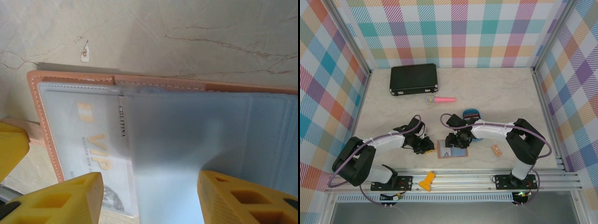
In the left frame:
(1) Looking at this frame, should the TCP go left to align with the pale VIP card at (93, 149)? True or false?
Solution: true
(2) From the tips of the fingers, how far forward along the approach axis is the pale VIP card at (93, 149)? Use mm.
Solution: 22
